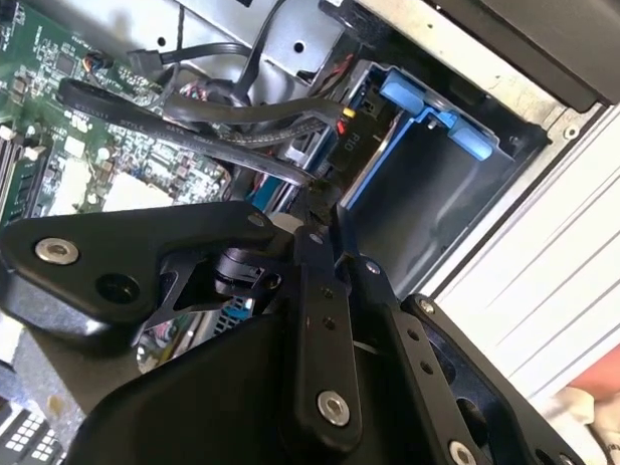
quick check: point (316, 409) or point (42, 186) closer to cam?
point (316, 409)
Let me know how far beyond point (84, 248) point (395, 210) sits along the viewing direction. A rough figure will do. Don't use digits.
seventeen centimetres
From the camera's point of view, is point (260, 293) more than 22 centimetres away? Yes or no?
no
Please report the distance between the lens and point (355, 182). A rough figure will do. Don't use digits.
seventeen centimetres
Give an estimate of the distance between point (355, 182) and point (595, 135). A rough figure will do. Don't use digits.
twenty-four centimetres
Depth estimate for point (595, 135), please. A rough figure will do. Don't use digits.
thirty centimetres
